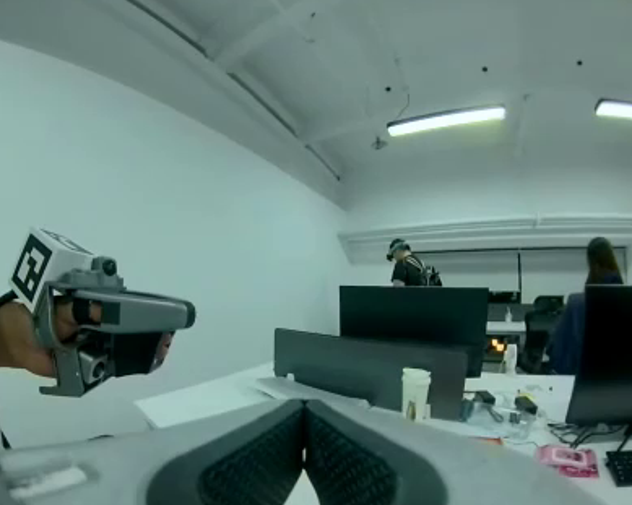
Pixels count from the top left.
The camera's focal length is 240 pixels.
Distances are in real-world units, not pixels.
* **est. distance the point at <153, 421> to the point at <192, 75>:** 261 cm
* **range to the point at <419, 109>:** 279 cm
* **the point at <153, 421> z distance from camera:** 59 cm
